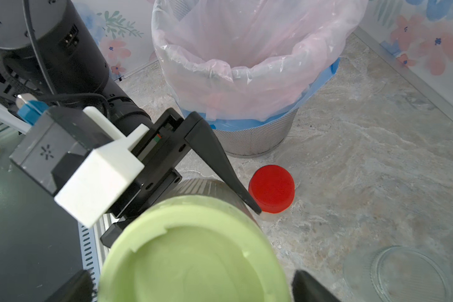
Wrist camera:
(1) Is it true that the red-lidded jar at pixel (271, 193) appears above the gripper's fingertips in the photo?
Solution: Yes.
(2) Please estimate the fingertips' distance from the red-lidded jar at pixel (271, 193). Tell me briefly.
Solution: 26.6 cm away.
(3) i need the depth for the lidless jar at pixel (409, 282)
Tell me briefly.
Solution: 25.9 cm.
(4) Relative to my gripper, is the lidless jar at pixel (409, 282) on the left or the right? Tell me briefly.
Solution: Right, judging by the image.
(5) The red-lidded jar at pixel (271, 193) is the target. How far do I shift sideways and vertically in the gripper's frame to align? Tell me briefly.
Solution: It's 11.8 cm to the right and 10.3 cm down.
